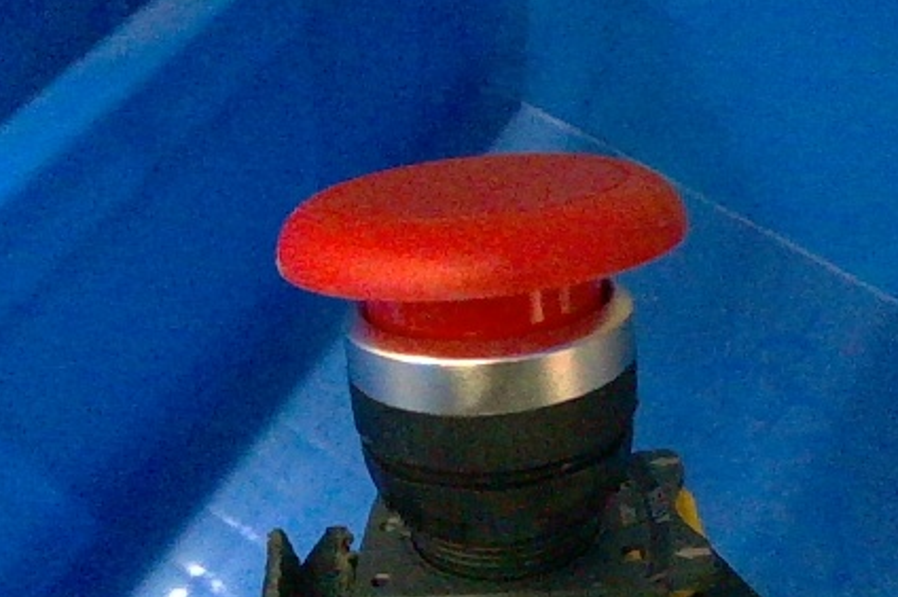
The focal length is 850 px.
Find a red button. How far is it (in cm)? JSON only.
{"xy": [526, 233], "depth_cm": 6.9}
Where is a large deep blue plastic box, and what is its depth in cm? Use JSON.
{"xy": [761, 17], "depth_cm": 30.9}
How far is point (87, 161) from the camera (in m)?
0.191
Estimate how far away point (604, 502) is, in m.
0.085
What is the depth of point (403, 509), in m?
0.084
